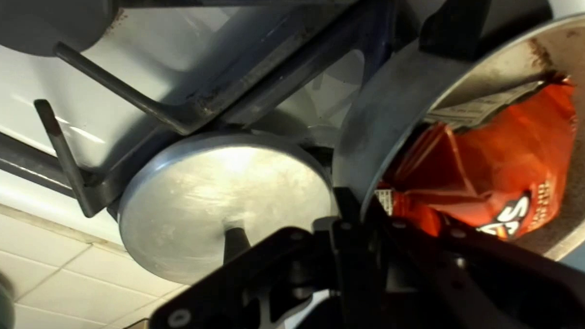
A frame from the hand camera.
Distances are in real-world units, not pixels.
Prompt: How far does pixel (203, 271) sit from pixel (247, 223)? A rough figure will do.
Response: It comes to 0.07 meters.

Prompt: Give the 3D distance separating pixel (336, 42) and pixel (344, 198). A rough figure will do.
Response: It comes to 0.09 meters.

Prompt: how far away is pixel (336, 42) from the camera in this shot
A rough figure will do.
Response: It's roughly 0.19 meters from the lens.

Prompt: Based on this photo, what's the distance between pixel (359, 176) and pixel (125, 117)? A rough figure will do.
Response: I get 0.18 meters.

